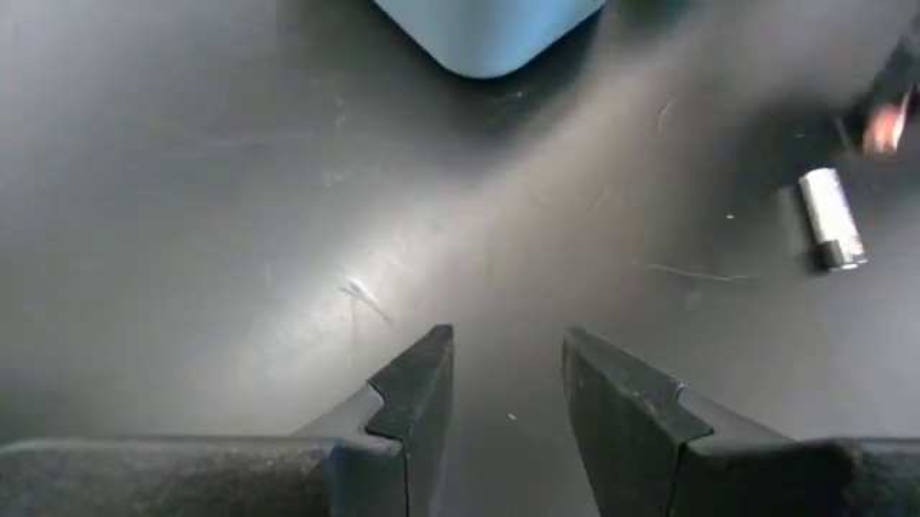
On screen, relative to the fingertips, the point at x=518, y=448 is lower.
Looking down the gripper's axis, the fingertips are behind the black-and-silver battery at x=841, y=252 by 11.3 cm.
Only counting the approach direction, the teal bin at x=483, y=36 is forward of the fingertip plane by 12.6 cm.
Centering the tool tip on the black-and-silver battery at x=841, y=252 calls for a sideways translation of 17.0 cm right.
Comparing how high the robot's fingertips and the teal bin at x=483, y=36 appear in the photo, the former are lower.
